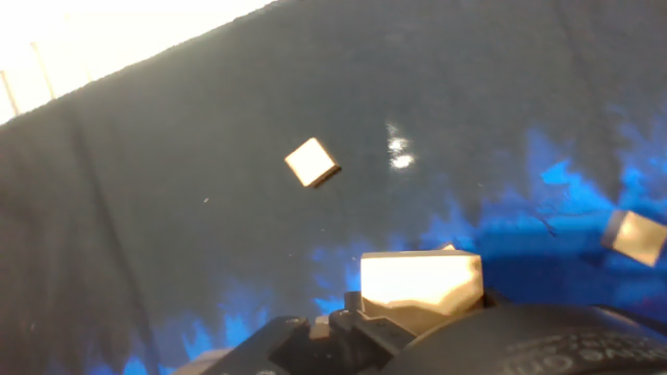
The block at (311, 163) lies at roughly 39 centimetres from the camera.
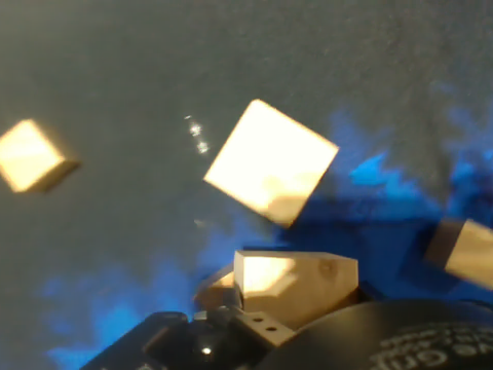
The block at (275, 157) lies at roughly 24 centimetres from the camera.
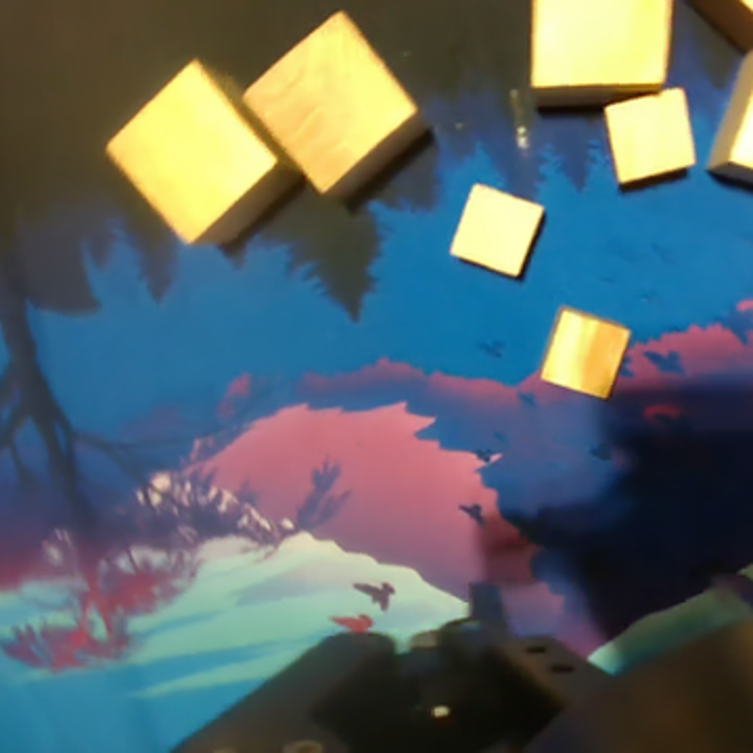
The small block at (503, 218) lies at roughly 38 centimetres from the camera.
